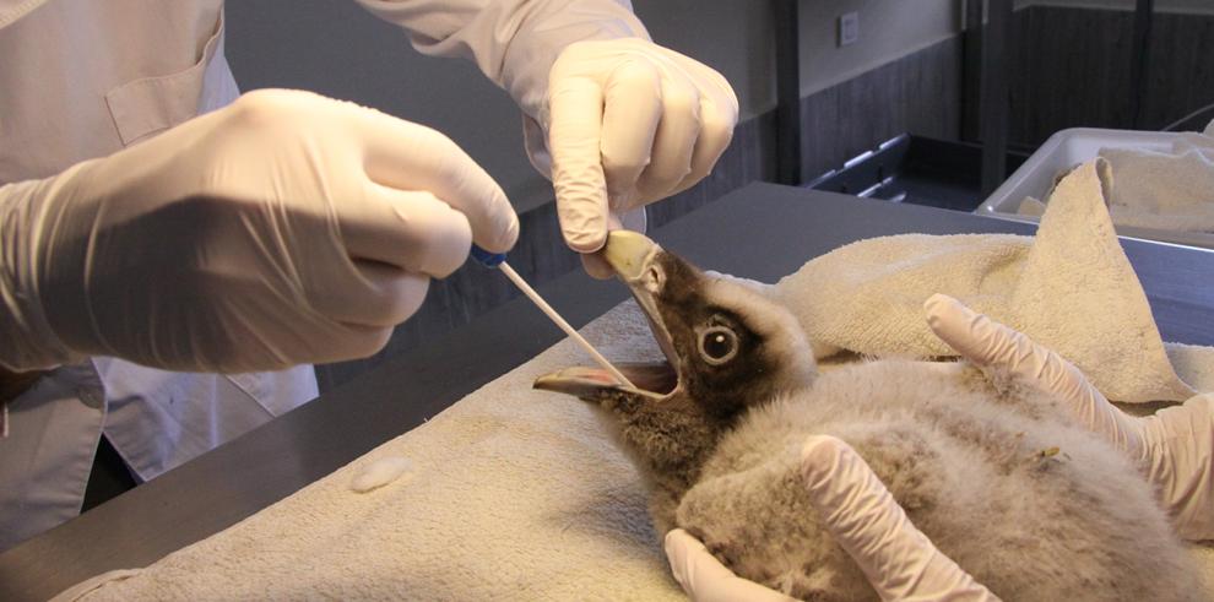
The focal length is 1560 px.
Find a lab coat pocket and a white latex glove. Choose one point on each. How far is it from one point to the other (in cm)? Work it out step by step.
Lab coat pocket: at (173, 93), depth ~ 98.7 cm
White latex glove: at (629, 131), depth ~ 85.8 cm
Gap in the image plane ~ 28.9 cm
Depth gap = 98.7 - 85.8 = 12.9 cm
Total distance = sqrt(gap in the image plane**2 + depth gap**2) = sqrt(28.9**2 + 12.9**2) = 31.6 cm
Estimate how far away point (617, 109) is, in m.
0.86
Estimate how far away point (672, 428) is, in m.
0.79
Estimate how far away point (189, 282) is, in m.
0.66
